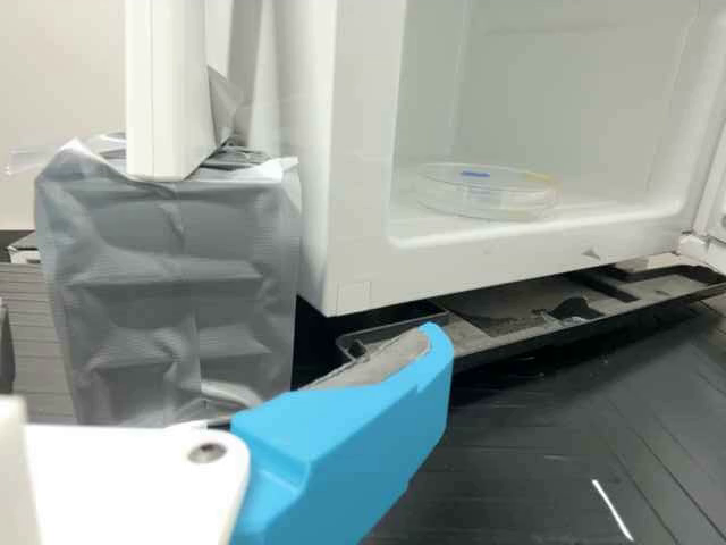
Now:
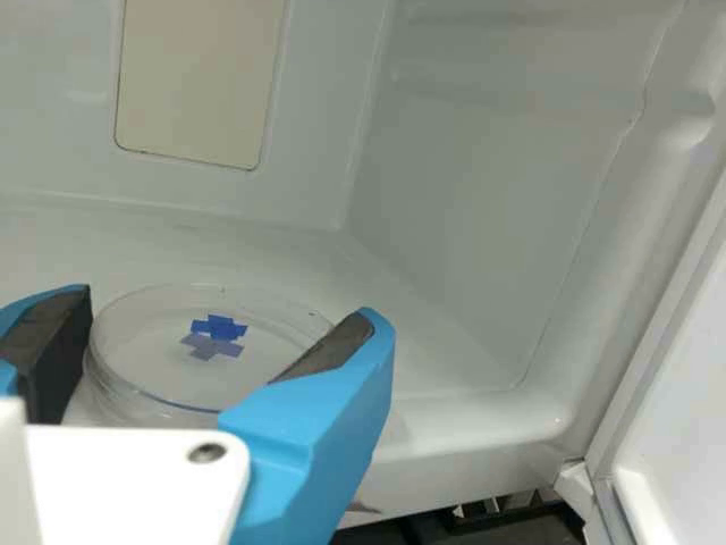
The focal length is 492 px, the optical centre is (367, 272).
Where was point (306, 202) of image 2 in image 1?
[426, 137]
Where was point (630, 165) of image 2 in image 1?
[697, 41]
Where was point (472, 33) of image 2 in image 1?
out of view
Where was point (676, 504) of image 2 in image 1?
out of view
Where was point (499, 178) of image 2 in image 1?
[600, 74]
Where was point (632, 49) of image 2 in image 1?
out of view
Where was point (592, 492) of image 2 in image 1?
[704, 242]
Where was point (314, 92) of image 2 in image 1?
[426, 51]
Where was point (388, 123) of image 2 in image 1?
[485, 63]
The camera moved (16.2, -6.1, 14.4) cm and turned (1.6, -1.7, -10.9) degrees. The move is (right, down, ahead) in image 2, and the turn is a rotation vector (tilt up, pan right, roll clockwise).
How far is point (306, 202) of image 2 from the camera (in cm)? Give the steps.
Match in image 1: (426, 137)
Lens distortion: small
With the camera's turn undone = (426, 137) rotated by (-1.6, 1.7, 10.9) degrees = (463, 166)
Parallax in x = 463 - 306 = 157 px
Pixels from centre = 463 - 367 = 96 px
Depth = (focal length * move right - pixels from centre * move ahead) / parallax = (492 * 16.2 - 96 * 14.4) / 157 = (7970.4 - 1382.4) / 157 = 6588 / 157 = 42.0 cm
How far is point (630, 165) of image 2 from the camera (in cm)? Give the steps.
Match in image 1: (697, 41)
Lens distortion: small
With the camera's turn undone = (697, 41) rotated by (-1.6, 1.7, 10.9) degrees = (752, 121)
Parallax in x = 752 - 630 = 122 px
Pixels from centre = 752 - 367 = 385 px
Depth = (focal length * move right - pixels from centre * move ahead) / parallax = (492 * 16.2 - 385 * 14.4) / 122 = (7970.4 - 5544) / 122 = 2426.4 / 122 = 19.9 cm
